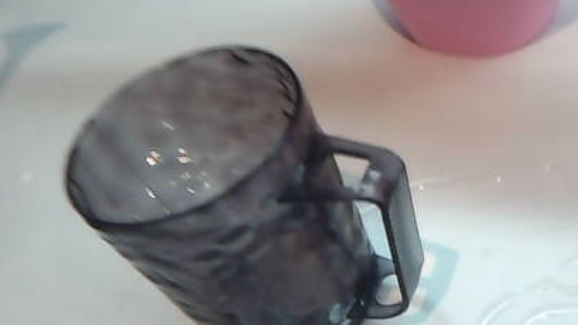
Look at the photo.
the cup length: 126 mm
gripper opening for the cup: 74 mm
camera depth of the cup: 178 mm
